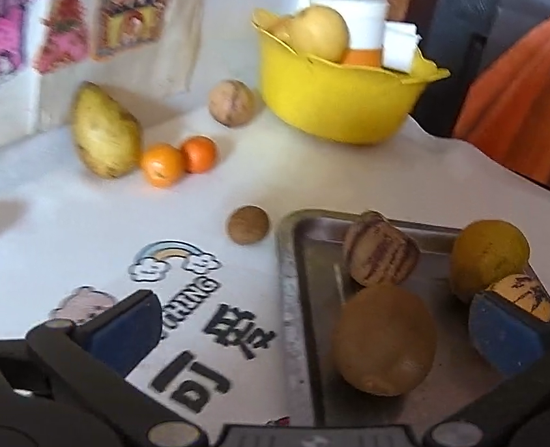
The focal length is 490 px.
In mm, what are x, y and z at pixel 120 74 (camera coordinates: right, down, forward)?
(-129, -120, 371)

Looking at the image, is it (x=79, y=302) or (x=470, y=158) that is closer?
(x=79, y=302)

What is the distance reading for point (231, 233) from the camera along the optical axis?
1.063 feet

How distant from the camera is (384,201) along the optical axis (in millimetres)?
422

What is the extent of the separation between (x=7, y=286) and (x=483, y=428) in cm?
25.8

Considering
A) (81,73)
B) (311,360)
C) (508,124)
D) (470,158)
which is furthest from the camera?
(508,124)

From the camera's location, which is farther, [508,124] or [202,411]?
[508,124]

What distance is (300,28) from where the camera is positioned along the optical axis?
1.317 ft

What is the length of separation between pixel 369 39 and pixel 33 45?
0.314 meters

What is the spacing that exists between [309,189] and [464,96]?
0.495 metres

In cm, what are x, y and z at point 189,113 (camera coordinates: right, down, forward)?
(-9.0, -11.2, 48.5)

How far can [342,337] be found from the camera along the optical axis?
0.767 ft

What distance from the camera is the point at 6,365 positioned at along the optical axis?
8.3 centimetres

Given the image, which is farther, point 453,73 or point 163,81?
point 453,73

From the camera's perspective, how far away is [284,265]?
30.3cm

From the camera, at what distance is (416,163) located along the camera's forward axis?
505 millimetres

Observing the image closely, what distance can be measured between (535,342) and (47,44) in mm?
326

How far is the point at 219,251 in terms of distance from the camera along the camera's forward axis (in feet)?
1.047

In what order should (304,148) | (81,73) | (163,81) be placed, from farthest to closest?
1. (304,148)
2. (163,81)
3. (81,73)

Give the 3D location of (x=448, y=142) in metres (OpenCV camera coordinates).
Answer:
(0.219, -0.100, 0.576)

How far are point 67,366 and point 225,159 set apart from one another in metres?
0.352

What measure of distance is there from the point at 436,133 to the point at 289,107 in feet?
1.450

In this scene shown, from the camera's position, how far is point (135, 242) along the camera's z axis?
305mm
